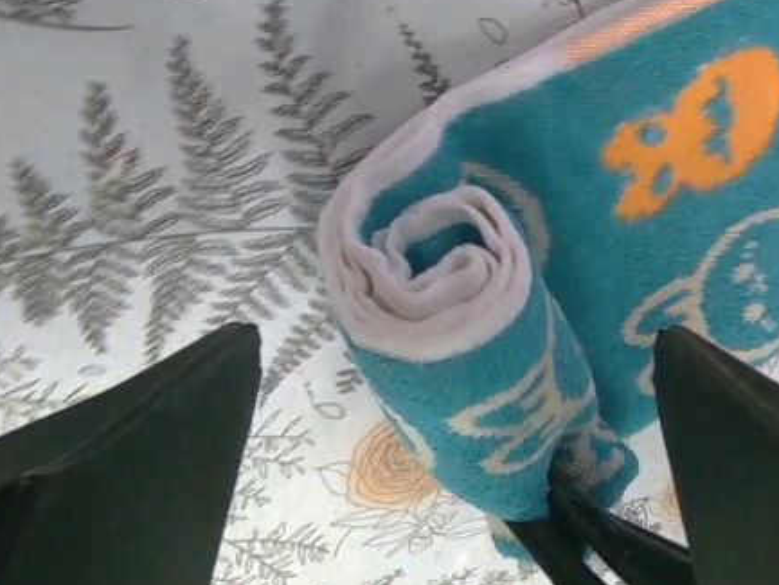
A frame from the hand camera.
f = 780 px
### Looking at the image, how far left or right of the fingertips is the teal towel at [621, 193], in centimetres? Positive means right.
4.1

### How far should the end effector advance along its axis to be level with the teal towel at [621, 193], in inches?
2.2

